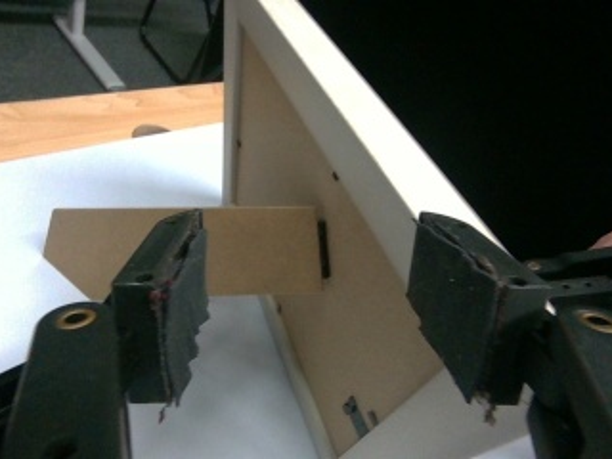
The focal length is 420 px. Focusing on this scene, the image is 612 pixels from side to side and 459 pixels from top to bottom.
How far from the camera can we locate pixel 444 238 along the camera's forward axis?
8.9cm

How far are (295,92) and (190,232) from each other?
0.11 metres

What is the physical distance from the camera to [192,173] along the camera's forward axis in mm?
385

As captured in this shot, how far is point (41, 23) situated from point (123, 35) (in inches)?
12.42

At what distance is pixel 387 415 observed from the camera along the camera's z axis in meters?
0.18

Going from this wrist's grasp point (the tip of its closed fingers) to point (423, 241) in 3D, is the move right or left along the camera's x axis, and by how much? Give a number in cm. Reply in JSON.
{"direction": "right", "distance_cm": 2.6}

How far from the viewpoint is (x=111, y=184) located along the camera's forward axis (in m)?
0.33

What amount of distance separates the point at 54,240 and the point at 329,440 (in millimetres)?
211

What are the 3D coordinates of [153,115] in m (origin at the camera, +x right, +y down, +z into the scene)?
(-0.169, -0.127, 0.449)

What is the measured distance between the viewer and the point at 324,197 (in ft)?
0.63

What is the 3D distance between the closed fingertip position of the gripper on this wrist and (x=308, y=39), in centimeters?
10.8

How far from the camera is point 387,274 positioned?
0.505ft

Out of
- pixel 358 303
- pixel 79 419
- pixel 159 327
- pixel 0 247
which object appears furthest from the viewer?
pixel 0 247

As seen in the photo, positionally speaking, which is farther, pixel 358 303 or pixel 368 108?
pixel 358 303

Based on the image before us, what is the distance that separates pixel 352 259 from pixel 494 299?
0.11 meters

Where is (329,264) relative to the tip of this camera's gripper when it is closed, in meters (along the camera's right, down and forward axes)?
(0.011, 0.009, 0.087)

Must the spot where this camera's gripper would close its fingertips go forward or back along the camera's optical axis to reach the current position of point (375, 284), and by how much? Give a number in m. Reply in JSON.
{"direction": "forward", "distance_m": 0.052}

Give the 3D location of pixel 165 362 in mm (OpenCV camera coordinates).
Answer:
(-26, 24, 73)

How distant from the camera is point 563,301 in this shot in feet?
0.67

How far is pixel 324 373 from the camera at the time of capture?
23.2 centimetres

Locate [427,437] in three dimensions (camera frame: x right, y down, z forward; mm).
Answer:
(42, 73, 149)

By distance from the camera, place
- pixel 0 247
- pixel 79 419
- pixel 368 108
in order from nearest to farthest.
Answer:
pixel 79 419 < pixel 368 108 < pixel 0 247

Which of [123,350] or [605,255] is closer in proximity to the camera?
[123,350]

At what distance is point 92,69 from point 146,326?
1.67 metres

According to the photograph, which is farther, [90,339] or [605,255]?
[605,255]

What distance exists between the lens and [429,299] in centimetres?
9.1
